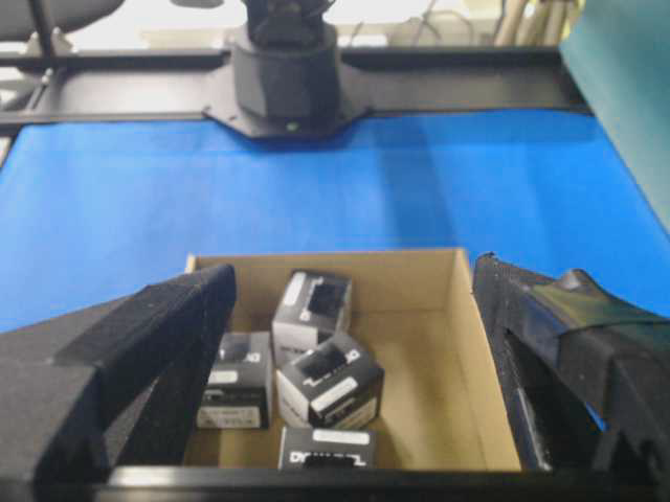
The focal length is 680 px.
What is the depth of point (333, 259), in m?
0.53
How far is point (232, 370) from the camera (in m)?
0.46
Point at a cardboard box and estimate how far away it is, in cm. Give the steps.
Pixel: (310, 449)
Edge pixels: (281, 448), (375, 448)
Size in the image = 375 - 281 = 94 px
Actual size: about 5.8 cm
Depth = focal length * actual size / size in the image = 680 * 5.8 / 94 = 42.0 cm
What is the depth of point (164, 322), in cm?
11.6
